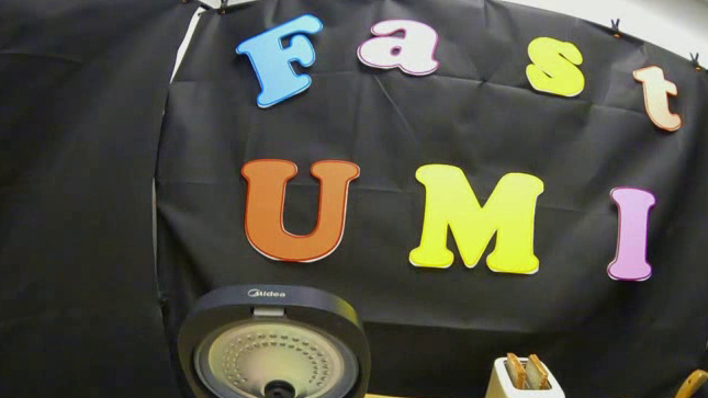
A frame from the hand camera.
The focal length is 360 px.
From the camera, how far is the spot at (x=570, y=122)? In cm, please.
79.7
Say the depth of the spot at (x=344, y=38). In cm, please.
91.5
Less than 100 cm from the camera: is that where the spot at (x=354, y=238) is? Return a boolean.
true
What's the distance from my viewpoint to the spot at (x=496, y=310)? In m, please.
0.779
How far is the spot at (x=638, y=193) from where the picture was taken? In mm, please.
730
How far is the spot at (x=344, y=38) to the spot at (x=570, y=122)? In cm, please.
66.4
